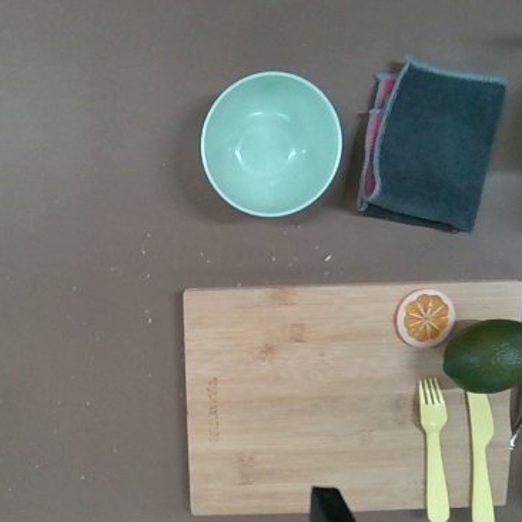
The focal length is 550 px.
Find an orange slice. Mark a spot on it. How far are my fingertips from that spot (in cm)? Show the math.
Where the fingertips would meet: at (152, 500), depth ~ 16.4 cm
Orange slice: at (424, 317), depth ~ 52.7 cm
Ahead = object depth - fingertip depth = 52.7 - 16.4 = 36.3 cm
Right of the fingertips ~ 23.6 cm
Down from the fingertips ~ -4.2 cm
Straight-line distance = sqrt(ahead**2 + right**2 + down**2) = sqrt(36.3**2 + 23.6**2 + (-4.2)**2) = 43.5 cm
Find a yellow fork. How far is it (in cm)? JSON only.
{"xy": [430, 448], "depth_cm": 55.1}
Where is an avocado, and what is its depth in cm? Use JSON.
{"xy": [494, 354], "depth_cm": 47.8}
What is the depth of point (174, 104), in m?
0.513
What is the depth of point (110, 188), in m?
0.528
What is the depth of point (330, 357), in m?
0.539
